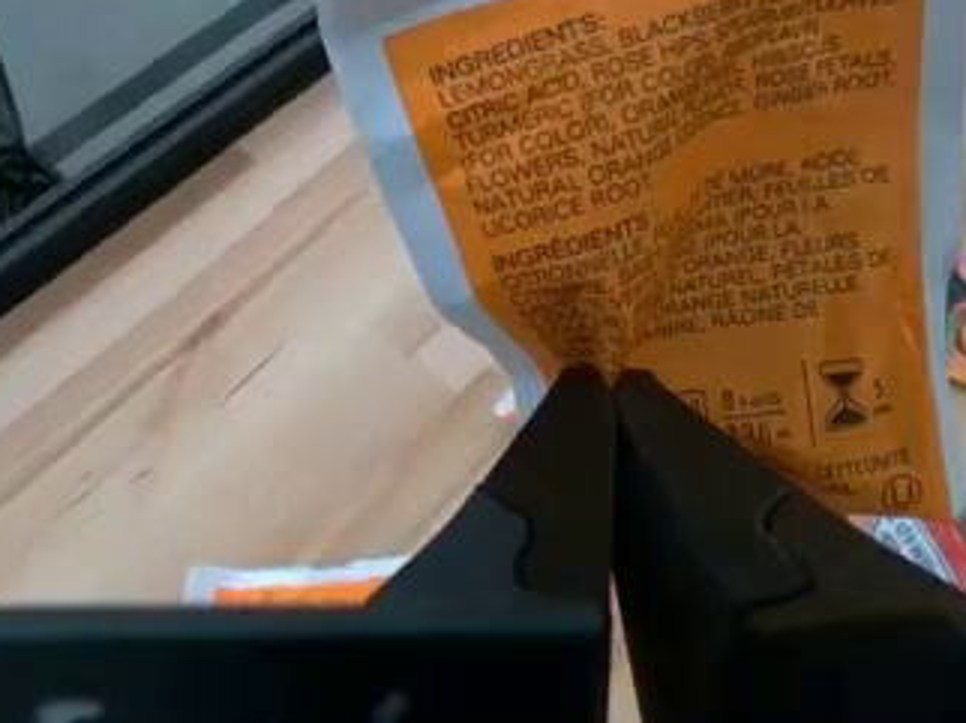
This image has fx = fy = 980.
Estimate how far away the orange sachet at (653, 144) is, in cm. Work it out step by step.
True size ≈ 6.4 cm
Edge pixels: (365, 142), (962, 148)
Apparent size = sqrt((962 - 365)^2 + (148 - 142)^2) = 597 px
Depth = focal length * true size / apparent size = 980 * 6.4 / 597 = 10.5 cm
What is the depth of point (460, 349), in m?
0.346
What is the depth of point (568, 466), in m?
0.079
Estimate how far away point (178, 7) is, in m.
1.825
